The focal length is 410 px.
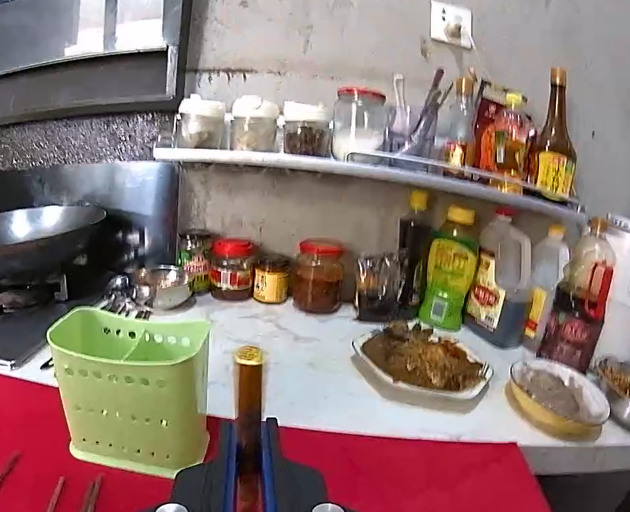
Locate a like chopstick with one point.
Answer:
(250, 390)

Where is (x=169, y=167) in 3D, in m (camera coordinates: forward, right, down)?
(0.796, -0.289, -0.189)

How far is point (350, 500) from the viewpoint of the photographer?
0.339 m

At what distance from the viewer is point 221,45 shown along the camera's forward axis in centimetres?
73.9

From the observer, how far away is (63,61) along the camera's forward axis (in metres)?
0.679

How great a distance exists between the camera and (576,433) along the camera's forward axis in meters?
0.465

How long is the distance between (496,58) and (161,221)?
794mm

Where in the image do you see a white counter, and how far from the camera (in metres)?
(308, 356), 0.619 metres

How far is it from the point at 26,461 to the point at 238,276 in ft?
1.733

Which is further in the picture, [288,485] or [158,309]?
[158,309]

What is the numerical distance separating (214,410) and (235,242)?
39.9 cm

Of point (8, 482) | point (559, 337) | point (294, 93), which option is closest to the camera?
point (8, 482)

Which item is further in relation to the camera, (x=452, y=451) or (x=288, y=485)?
(x=452, y=451)

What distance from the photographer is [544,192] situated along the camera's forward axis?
684 mm

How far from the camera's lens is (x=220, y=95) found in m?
0.766

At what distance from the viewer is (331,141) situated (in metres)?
0.712

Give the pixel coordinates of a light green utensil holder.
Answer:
(131, 390)

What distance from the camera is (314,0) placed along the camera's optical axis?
717 millimetres

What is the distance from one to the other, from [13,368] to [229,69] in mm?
660

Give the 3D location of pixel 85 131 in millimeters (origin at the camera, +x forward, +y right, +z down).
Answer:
(773, -481, -295)
